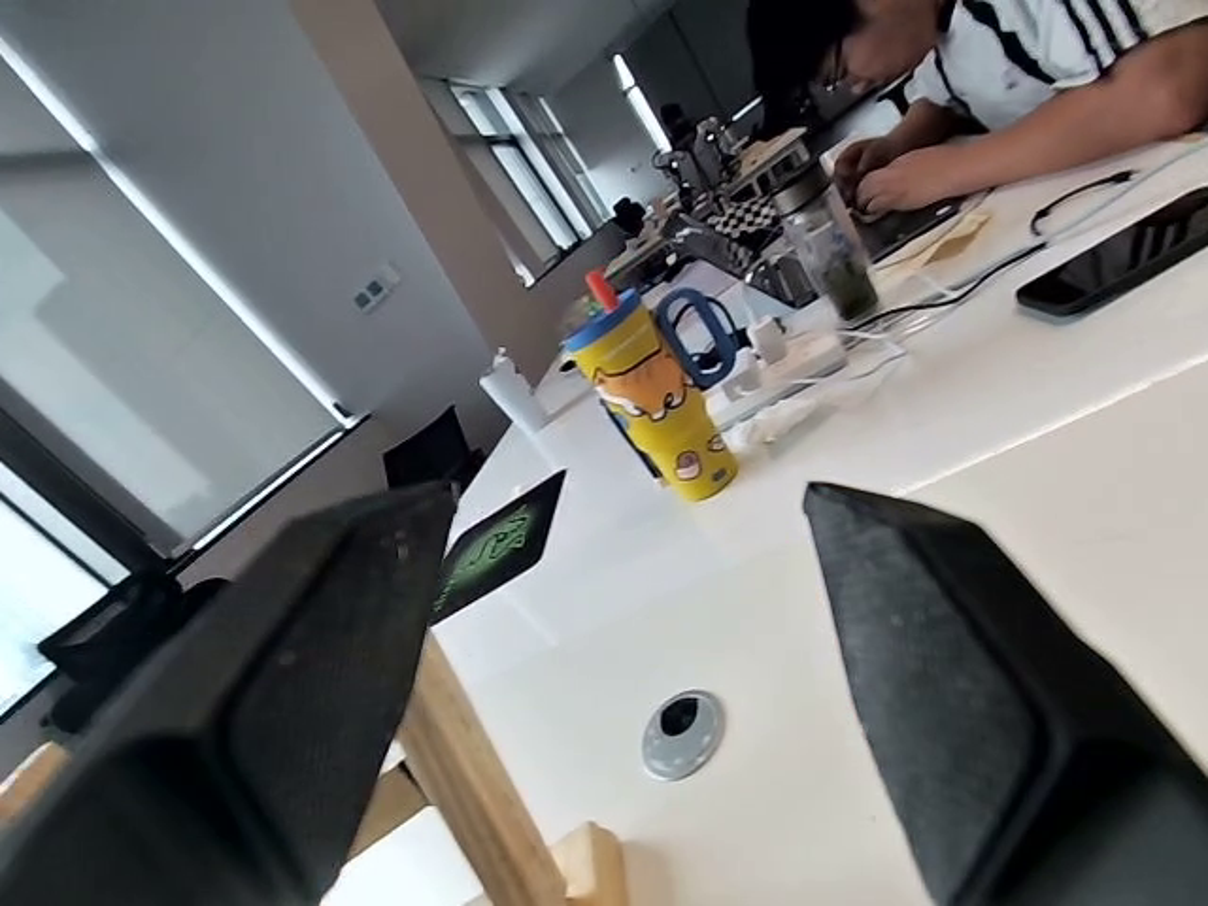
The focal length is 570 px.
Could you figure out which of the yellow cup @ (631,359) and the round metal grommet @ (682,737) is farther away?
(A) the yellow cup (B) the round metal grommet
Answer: A
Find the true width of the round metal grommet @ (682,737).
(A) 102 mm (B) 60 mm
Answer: B
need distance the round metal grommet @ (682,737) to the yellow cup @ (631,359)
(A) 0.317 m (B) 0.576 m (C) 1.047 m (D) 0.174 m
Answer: A
